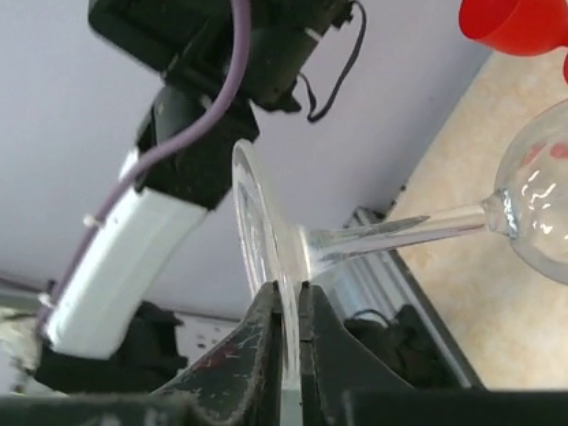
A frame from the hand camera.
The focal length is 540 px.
Prompt: Estimate depth: the point at (153, 44). [cm] Tell me briefly.
Response: About 30.9 centimetres from the camera.

Prompt: which is nearer, the point at (90, 418) or the point at (320, 205)
Tell me briefly.
Response: The point at (90, 418) is closer to the camera.

Prompt: Can you estimate how far the point at (320, 205) is from the point at (153, 44) (cm)? Tell me briefly.
Response: Roughly 58.5 centimetres.

Prompt: Which has the lower depth value, the point at (317, 204) or the point at (470, 169)? Tell me briefly.
Response: Going with the point at (470, 169).

Prompt: Looking at this photo, what's the depth of the point at (299, 153) (cm)? Tell me briefly.
Response: That's 80.0 centimetres.

Prompt: For this image, determine the depth of the point at (428, 246). [cm] Tell me briefly.
Response: Somewhere near 73.4 centimetres.

